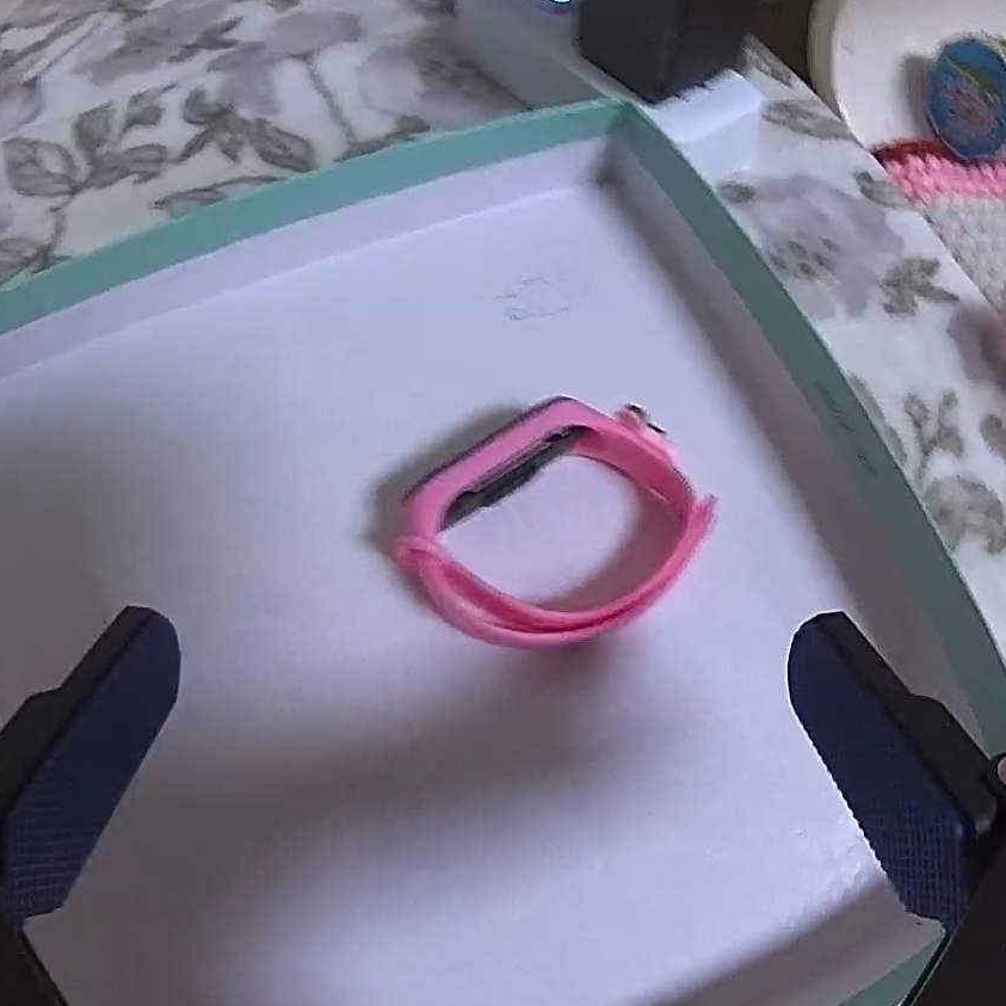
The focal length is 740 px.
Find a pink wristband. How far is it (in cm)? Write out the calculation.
Pixel: (567, 426)
Endpoints: (442, 615), (668, 443)
Apparent span = √((668 − 442)² + (615 − 443)²) = 284 px
True span ≈ 6.2 cm
Depth = focal length × true span / apparent span = 740 × 6.2 / 284 = 16.2 cm
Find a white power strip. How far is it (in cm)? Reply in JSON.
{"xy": [520, 12], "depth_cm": 23.5}
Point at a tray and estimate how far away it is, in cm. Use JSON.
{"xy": [401, 863], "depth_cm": 13.2}
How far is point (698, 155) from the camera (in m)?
0.208
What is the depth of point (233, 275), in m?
0.203
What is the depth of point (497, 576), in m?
0.164
